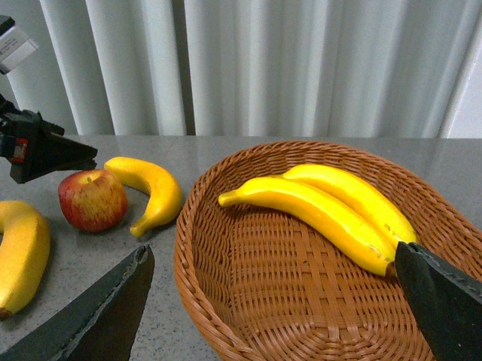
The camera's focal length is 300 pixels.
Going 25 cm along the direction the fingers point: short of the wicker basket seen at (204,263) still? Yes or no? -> No
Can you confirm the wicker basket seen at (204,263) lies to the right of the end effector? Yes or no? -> No
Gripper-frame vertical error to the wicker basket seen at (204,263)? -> Down: 12.0 cm
